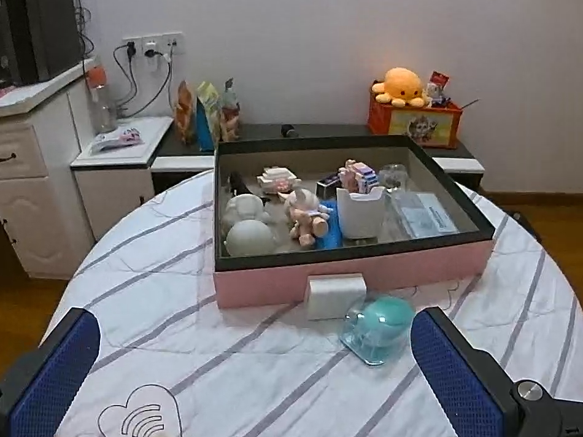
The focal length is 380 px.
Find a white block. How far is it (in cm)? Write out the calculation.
Position in the image: (335, 296)
Edge pixels: (304, 299), (368, 296)
Apparent size = sqrt((368 - 304)^2 + (299 - 296)^2) = 64 px
Actual size ≈ 5.5 cm
Distance from the camera = focal length * actual size / apparent size = 380 * 5.5 / 64 = 32.7 cm
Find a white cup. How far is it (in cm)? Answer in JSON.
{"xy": [360, 215], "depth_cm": 38.2}
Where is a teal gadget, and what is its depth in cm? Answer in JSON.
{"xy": [377, 328], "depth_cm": 27.8}
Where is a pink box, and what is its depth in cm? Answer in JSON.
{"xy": [353, 265], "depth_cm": 31.8}
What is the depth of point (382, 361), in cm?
27.5
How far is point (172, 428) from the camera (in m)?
0.23
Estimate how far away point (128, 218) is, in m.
0.46
